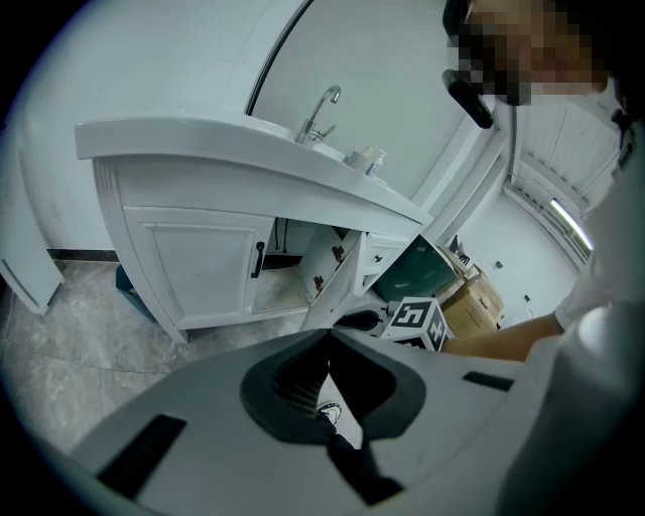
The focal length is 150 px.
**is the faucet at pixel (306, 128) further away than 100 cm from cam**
Nope

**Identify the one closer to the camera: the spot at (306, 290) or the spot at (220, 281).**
The spot at (220, 281)

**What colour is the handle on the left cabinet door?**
The handle on the left cabinet door is black.

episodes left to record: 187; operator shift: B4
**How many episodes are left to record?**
187 episodes

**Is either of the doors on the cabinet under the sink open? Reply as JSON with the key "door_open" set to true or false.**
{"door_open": true}

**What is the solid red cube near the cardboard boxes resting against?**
The cube near the cardboard boxes is not solid red; it is white with black patterns on it.

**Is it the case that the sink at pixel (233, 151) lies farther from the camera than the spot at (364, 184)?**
Nope

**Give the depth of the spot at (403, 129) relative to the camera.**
83.6 cm

